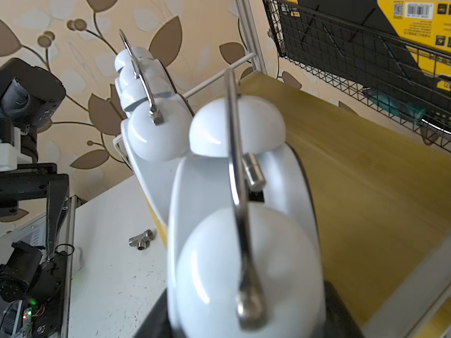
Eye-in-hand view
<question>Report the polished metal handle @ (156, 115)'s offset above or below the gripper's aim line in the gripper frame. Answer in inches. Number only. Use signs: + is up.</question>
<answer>1.5</answer>
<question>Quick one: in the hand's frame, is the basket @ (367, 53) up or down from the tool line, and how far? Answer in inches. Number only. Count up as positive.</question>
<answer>2.1</answer>
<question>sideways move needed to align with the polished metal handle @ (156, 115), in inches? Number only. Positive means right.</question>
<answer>-2.0</answer>
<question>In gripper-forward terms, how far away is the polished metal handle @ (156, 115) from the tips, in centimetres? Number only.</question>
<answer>8.0</answer>
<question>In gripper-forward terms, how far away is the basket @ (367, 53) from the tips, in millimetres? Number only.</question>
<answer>196</answer>
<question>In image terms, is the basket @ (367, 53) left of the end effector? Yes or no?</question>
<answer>no</answer>
